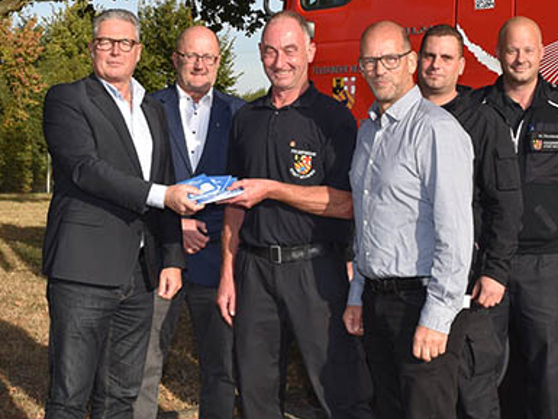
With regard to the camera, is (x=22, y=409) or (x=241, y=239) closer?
(x=241, y=239)

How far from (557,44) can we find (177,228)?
2049 millimetres

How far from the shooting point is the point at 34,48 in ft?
124

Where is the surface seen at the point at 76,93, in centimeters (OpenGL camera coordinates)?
(-78, 45, -364)

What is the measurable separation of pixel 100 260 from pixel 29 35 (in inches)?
1411

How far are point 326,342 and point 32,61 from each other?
36.6 metres

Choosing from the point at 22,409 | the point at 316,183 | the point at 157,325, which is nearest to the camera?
the point at 316,183

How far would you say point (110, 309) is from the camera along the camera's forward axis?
372 cm

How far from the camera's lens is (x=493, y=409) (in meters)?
4.09

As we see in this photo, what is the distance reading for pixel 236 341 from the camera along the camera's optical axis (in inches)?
145

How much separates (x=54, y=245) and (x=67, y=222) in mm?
104

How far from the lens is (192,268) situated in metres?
4.48

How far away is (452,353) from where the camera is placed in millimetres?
3143

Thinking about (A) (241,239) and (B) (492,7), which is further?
(B) (492,7)

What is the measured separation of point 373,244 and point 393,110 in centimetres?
46

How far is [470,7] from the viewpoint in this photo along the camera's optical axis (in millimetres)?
4890

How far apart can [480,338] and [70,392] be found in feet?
5.61

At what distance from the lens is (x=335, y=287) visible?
11.7ft

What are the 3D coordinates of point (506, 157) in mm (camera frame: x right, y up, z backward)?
(900, 206, -3718)

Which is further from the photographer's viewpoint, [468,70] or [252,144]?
[468,70]

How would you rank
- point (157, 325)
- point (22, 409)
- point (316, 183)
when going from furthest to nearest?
1. point (22, 409)
2. point (157, 325)
3. point (316, 183)

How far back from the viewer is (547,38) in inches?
179

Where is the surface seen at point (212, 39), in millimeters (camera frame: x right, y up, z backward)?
(-325, 826, -4607)
